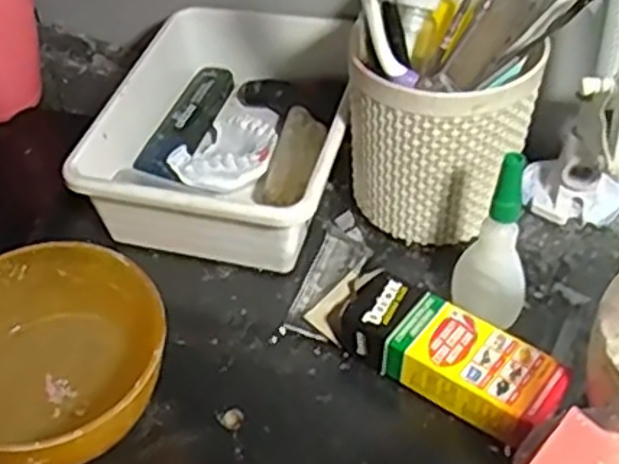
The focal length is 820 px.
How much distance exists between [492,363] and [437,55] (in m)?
0.162

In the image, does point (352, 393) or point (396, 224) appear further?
point (396, 224)

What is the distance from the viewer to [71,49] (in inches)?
24.83

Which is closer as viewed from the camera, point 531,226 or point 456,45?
point 456,45

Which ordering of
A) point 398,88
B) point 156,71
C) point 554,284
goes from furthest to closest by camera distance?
point 156,71 → point 554,284 → point 398,88

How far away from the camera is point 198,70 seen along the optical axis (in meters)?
0.564

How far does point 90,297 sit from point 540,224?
25.6cm

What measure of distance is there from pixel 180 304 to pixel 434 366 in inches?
5.60

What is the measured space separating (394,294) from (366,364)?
0.124 feet

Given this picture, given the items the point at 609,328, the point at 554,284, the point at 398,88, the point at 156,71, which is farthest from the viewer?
the point at 156,71

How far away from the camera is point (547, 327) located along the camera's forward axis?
43.5 centimetres

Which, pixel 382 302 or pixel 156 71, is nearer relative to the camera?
pixel 382 302

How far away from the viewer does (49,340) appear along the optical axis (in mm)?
400

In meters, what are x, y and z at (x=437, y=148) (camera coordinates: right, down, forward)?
(0.063, -0.042, 0.414)

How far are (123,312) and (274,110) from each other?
0.695 feet

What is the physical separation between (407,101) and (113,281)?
167 mm

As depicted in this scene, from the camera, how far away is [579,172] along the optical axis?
46.7cm

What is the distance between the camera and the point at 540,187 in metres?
0.491

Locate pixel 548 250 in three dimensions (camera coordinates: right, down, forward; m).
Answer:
(0.131, 0.010, 0.469)

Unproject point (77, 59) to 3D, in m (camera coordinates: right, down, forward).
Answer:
(-0.180, -0.134, 0.619)

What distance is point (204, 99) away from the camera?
54.0cm

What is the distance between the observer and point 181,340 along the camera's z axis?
430 millimetres

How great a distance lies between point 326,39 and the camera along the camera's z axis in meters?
0.543
